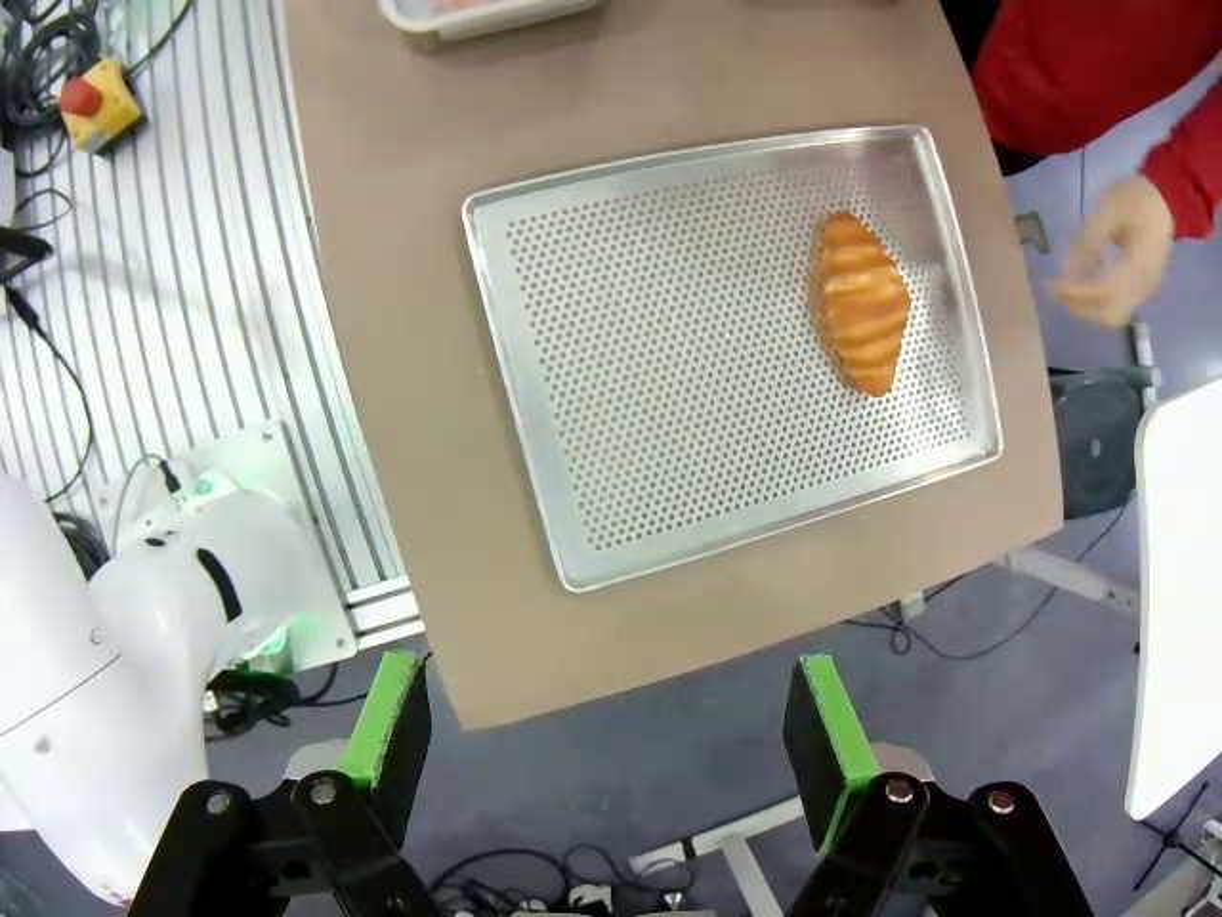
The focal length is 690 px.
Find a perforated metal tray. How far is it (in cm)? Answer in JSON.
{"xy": [690, 421], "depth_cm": 52.4}
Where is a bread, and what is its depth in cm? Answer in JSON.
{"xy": [860, 295], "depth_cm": 48.7}
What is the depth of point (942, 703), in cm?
161.5
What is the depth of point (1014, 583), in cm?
159.9
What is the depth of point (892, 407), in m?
0.547
